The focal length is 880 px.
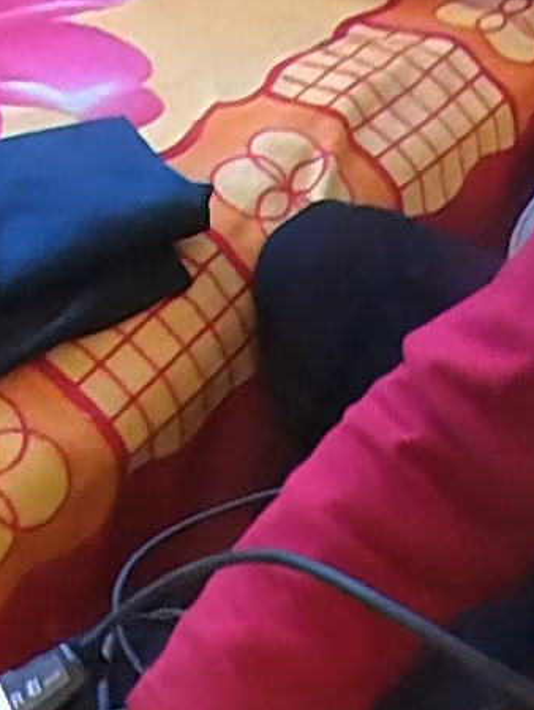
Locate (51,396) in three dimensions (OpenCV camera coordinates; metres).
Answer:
(-0.137, 0.026, 0.547)

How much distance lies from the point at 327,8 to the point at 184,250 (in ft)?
1.42

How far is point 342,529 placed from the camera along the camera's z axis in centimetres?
30.2

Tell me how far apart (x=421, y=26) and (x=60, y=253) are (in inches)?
19.20

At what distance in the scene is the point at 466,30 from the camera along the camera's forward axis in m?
0.89

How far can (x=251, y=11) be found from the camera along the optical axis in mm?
907

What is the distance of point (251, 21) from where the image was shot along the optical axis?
89.9cm

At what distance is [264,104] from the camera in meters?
0.78

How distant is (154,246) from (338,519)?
14.01 inches

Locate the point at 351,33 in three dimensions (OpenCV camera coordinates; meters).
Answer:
(0.071, -0.288, 0.885)

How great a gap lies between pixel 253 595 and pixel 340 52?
2.147ft

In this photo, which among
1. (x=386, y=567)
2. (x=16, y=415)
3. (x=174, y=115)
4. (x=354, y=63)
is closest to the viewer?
(x=386, y=567)

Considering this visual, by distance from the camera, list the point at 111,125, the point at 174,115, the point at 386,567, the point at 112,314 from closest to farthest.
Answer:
the point at 386,567, the point at 112,314, the point at 111,125, the point at 174,115

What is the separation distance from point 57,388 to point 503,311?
330 mm

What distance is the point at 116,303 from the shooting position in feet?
1.98

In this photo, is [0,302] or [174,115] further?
[174,115]

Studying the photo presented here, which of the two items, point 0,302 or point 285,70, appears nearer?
point 0,302

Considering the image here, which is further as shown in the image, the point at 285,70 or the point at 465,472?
the point at 285,70

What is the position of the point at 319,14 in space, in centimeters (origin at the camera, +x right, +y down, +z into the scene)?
(4.6, -32.9, 95.3)

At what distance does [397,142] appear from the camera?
2.540 feet

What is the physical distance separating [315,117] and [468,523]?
52.7 centimetres

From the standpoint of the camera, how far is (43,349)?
562 mm

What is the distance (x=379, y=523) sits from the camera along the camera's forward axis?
30.9 centimetres
